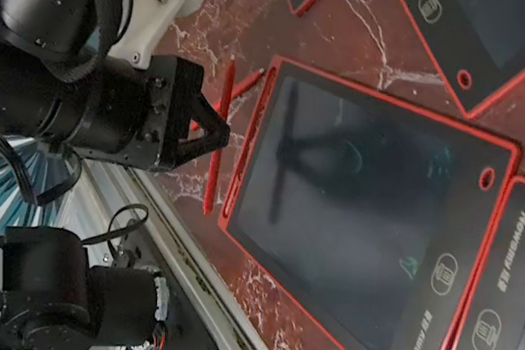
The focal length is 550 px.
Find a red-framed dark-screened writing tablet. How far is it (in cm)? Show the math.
Position in the image: (367, 186)
Edges: (314, 320), (398, 101)
Span in the image = sqrt((398 - 314)^2 + (320 - 101)^2) = 235 px
True span: about 14.3 cm
Distance = focal length * true span / span in the image = 550 * 14.3 / 235 = 33.5 cm
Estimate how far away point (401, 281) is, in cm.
31.1
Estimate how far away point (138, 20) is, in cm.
35.3
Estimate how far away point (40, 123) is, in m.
0.294
